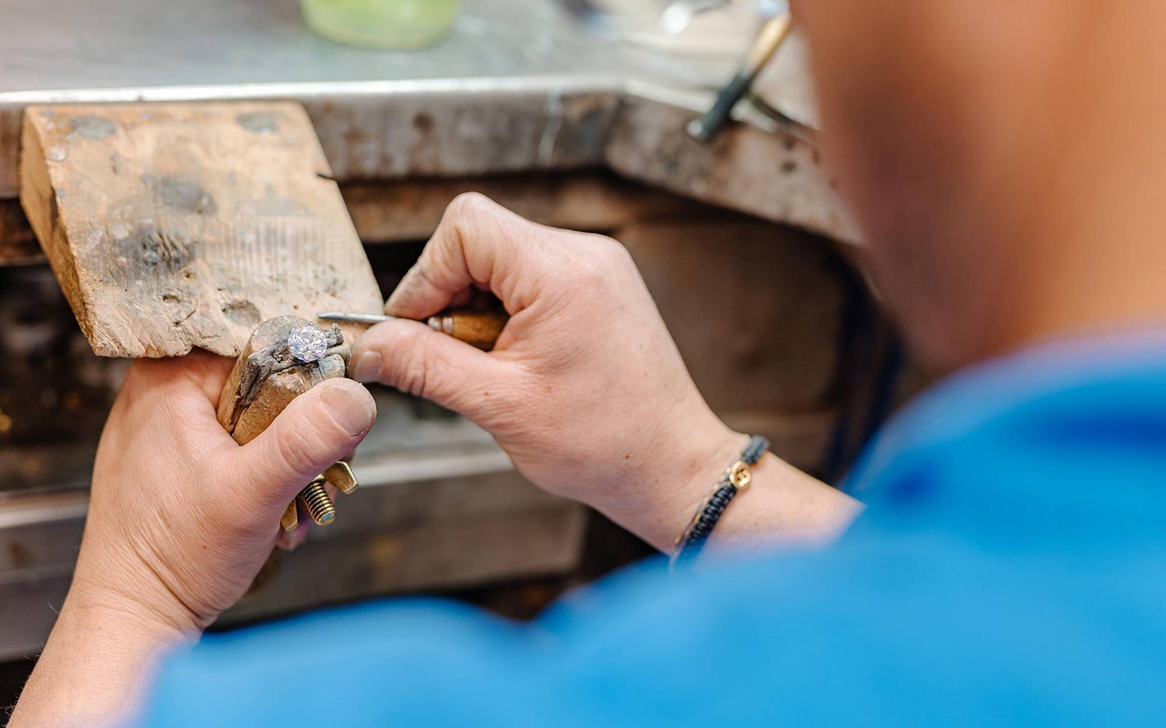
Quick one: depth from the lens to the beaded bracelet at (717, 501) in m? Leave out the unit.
0.554
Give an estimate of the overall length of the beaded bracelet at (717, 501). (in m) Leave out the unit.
0.065
